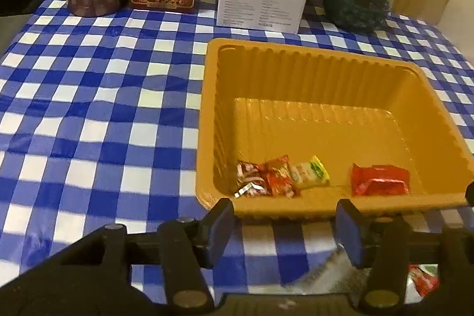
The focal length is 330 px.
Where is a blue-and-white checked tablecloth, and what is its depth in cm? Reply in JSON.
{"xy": [76, 120], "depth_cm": 29.4}
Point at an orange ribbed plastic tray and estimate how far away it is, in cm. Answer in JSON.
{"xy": [341, 81], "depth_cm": 39.6}
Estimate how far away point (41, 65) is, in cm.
33.3
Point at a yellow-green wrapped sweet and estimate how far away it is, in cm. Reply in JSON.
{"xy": [310, 172], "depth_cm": 31.4}
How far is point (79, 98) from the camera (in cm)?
31.8
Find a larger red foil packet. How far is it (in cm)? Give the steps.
Location: (379, 179)
Edge pixels: (350, 180), (409, 180)
Size in pixels = 409 − 350 = 59 px
Real size ≈ 5.9 cm
Distance from the camera = focal length × real size / size in pixels = 330 × 5.9 / 59 = 33.0 cm
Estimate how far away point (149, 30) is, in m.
0.437
